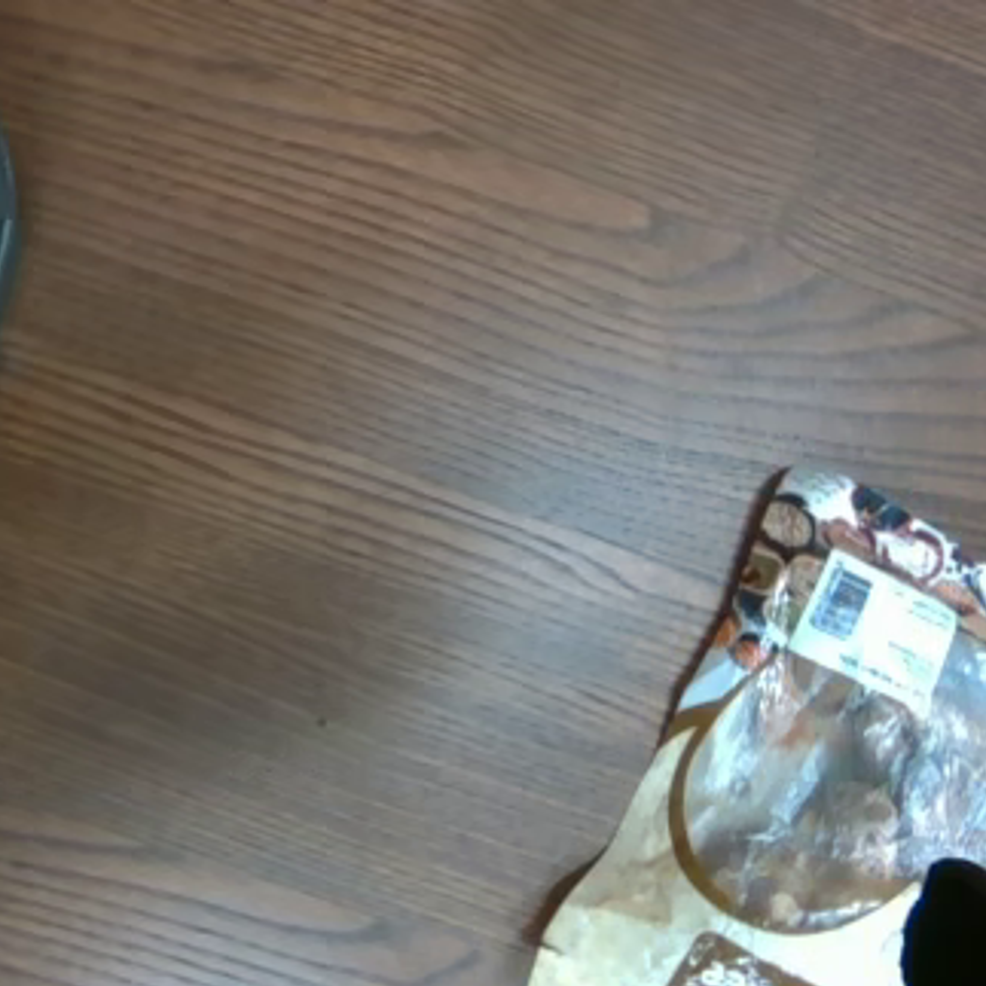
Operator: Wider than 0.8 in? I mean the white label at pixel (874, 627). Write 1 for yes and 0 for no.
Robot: 1
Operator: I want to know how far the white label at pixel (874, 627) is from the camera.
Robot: 0.347 m
